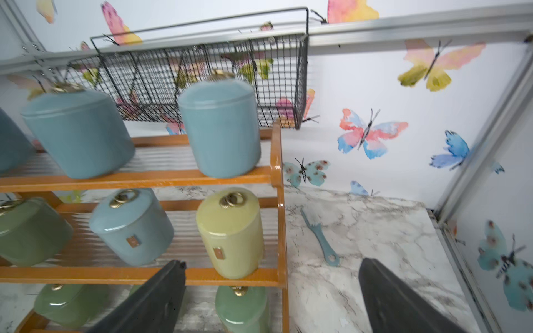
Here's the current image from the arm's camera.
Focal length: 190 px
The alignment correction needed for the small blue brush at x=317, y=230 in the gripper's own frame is 4.8 in right and 10.3 in down.
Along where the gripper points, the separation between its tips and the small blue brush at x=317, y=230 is 11.6 in.
